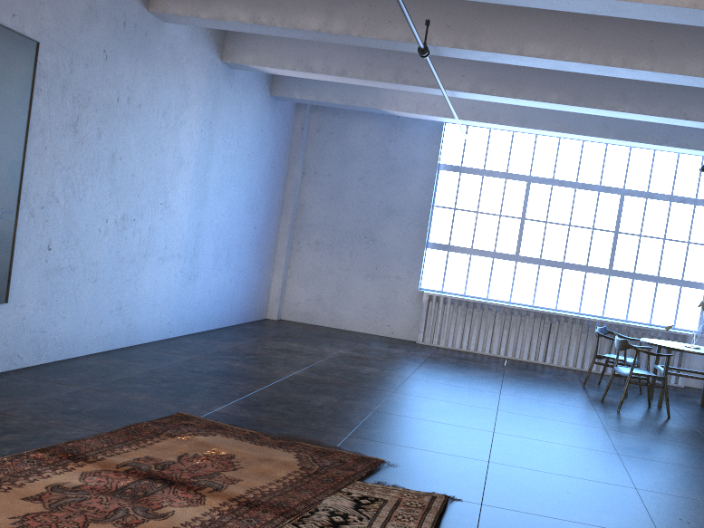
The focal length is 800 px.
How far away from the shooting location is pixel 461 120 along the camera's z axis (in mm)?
11615

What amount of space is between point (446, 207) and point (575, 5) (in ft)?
24.6

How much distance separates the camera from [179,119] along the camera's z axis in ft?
30.8

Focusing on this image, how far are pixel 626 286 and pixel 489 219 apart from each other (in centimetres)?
248

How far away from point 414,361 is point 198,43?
15.9 ft

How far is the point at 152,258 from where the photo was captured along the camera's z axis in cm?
921

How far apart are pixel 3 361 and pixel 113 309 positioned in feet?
5.77

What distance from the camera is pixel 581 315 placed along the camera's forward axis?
12741mm

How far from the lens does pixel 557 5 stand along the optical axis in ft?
19.6

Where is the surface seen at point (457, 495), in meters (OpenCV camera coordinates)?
(0.67, 1.47, 5.00)

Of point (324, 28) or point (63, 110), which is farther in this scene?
point (324, 28)

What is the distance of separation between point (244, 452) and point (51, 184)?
327 cm

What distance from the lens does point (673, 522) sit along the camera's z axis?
198 inches

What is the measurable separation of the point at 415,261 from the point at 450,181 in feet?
4.77

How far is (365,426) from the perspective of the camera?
6618 millimetres

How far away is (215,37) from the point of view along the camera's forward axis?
9.99m

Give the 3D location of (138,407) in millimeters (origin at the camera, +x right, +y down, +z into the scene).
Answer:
(-1630, 1098, 6249)

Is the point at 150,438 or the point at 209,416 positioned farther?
the point at 209,416

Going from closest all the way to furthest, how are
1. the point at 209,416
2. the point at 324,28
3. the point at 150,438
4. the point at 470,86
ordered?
the point at 150,438
the point at 209,416
the point at 324,28
the point at 470,86

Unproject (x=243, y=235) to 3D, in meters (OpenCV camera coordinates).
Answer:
(-1.58, -0.41, 11.94)

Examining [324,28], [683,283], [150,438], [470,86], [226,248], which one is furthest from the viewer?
[683,283]

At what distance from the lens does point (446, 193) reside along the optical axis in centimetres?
1336

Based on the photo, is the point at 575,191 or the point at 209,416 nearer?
the point at 209,416
